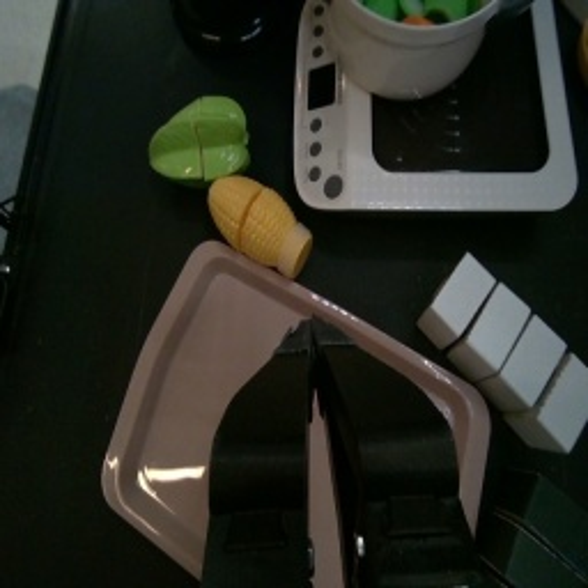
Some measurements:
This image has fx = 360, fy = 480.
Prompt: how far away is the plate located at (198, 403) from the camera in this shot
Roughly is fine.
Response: 24 centimetres

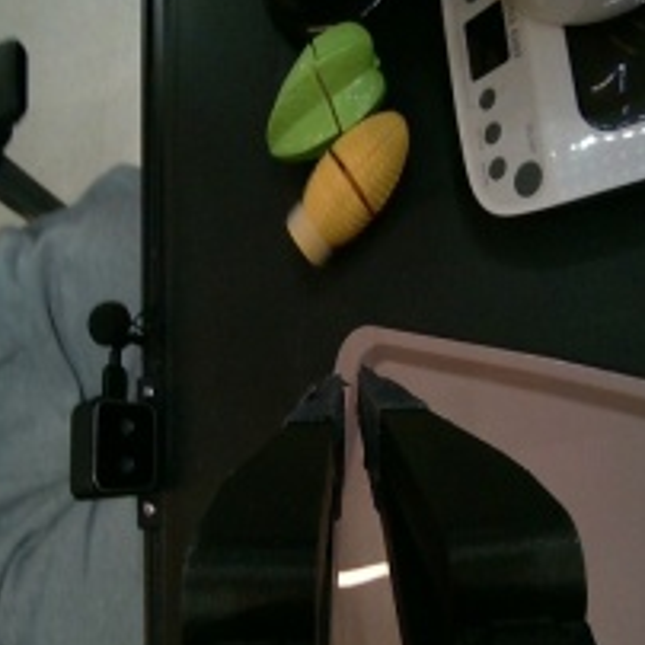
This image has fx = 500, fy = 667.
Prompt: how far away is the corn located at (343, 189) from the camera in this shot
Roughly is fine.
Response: 27 centimetres

